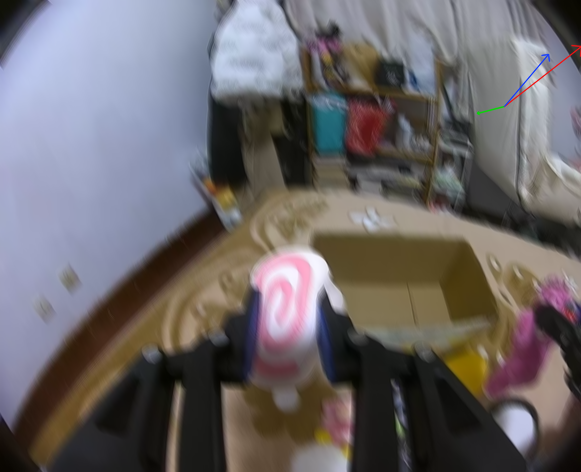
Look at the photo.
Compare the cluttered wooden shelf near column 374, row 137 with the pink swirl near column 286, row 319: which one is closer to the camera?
The pink swirl.

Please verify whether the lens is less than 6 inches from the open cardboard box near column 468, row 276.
Nope.

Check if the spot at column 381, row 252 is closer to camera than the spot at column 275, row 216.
Yep.

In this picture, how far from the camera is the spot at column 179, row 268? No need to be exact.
47 inches.

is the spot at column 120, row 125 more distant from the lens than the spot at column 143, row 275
Nope.

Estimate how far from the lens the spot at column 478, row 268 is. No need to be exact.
9 inches.

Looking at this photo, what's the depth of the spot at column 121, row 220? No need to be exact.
33 inches.

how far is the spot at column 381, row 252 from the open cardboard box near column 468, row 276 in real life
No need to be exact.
6 inches.

